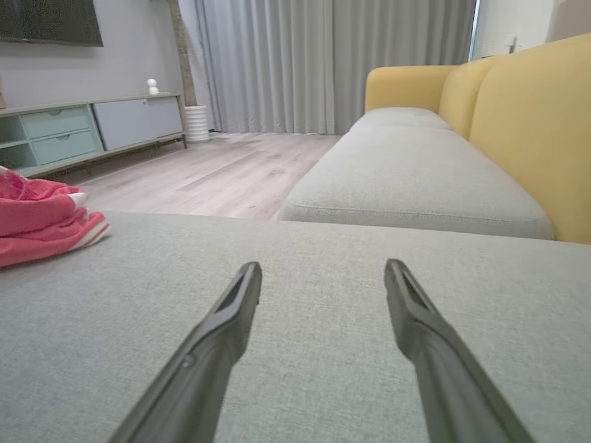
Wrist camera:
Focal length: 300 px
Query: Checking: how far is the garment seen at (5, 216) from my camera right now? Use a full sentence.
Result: The distance between the lens and the garment seen at (5, 216) is 0.346 m.
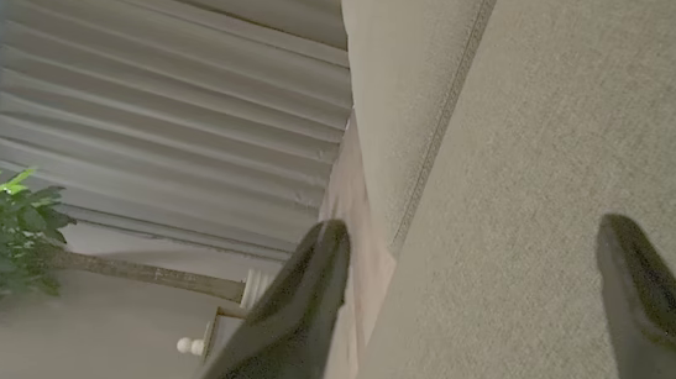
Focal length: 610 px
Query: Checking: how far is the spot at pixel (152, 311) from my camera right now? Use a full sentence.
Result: The distance between the lens and the spot at pixel (152, 311) is 3.740 m.
